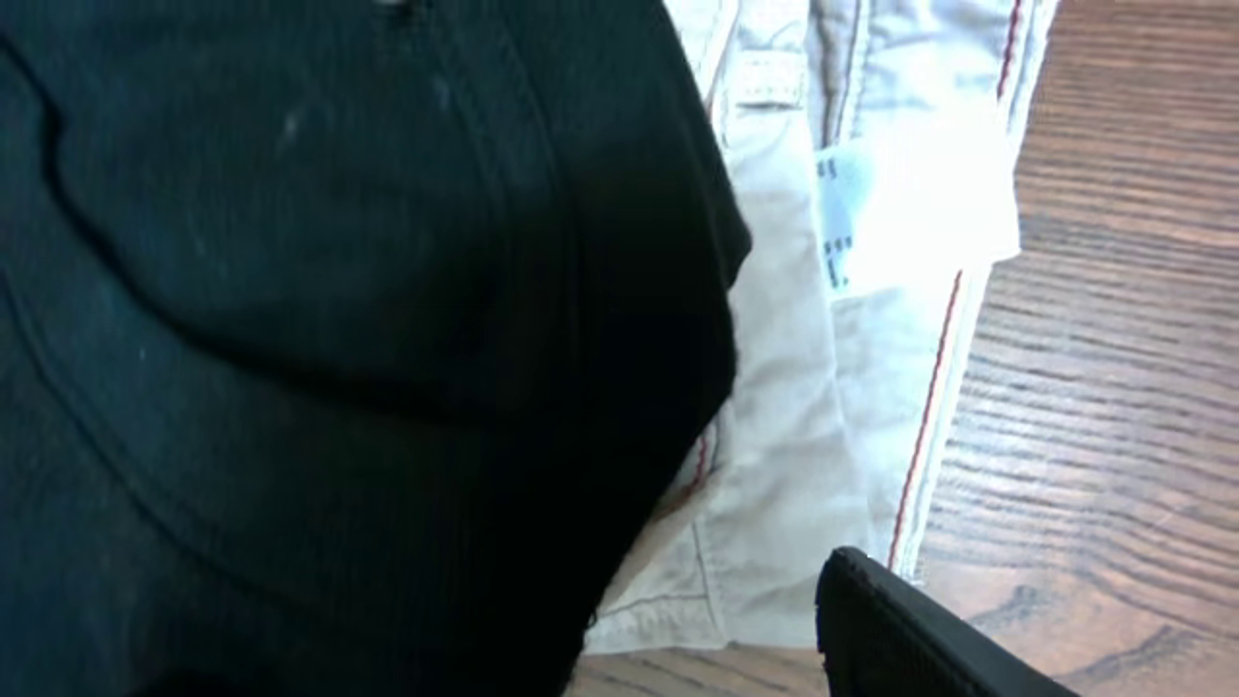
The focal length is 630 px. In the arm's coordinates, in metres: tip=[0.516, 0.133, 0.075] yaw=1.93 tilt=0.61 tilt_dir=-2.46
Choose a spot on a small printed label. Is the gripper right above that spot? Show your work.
Small printed label: pixel (835, 219)
Where the gripper would land: (671, 515)
Gap right in the picture ≈ 0.040 m
Gap up in the picture ≈ 0.072 m
Picture right, in the arm's axes = (cos(yaw), sin(yaw)) = (cos(1.93), sin(1.93)) = (-0.352, 0.936)
Picture up, in the arm's axes = (-sin(yaw), cos(yaw)) = (-0.936, -0.352)
Move = gap right × picture right + gap up × picture up = 0.040 × (-0.352, 0.936) + 0.072 × (-0.936, -0.352) = (-0.081, 0.012) m
Target = tip + move = (0.516, 0.133) + (-0.081, 0.012) = (0.435, 0.145) m
Distance to move = √((-0.081)² + 0.012²) = 0.082 m
Lined up (within 0.02 m)? 0.082 ≥ 0.02, so no
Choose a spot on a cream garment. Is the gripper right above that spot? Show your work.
Cream garment: pixel (874, 368)
Where the gripper would land: (671, 515)
Gap right in the picture ≈ 0.049 m
Gap up in the picture ≈ 0.036 m
Picture right, in the arm's axes = (cos(yaw), sin(yaw)) = (cos(1.93), sin(1.93)) = (-0.352, 0.936)
Picture up, in the arm's axes = (-sin(yaw), cos(yaw)) = (-0.936, -0.352)
Move = gap right × picture right + gap up × picture up = 0.049 × (-0.352, 0.936) + 0.036 × (-0.936, -0.352) = (-0.051, 0.033) m
Target = tip + move = (0.516, 0.133) + (-0.051, 0.033) = (0.465, 0.166) m
Distance to move = √((-0.051)² + 0.033²) = 0.061 m
Lined up (within 0.02 m)? 0.061 ≥ 0.02, so no
